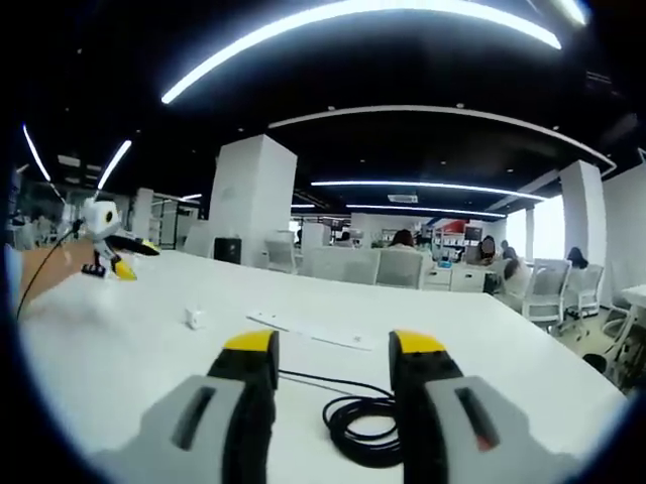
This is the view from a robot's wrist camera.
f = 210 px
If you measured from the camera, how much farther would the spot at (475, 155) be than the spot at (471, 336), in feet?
8.3ft
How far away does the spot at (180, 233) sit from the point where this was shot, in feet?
15.5ft
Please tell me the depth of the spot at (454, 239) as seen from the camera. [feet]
14.7ft
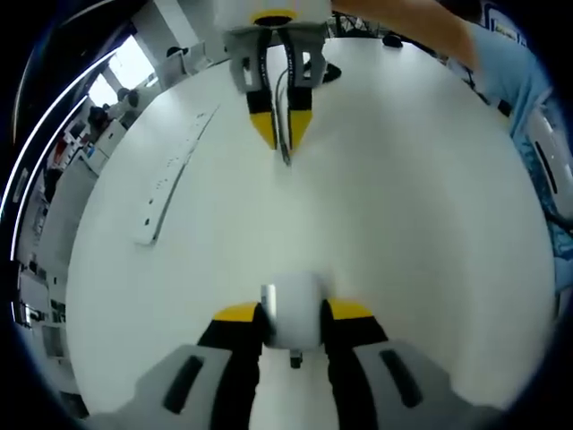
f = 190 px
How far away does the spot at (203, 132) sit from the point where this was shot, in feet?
0.9ft
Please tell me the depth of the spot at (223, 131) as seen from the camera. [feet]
0.8ft
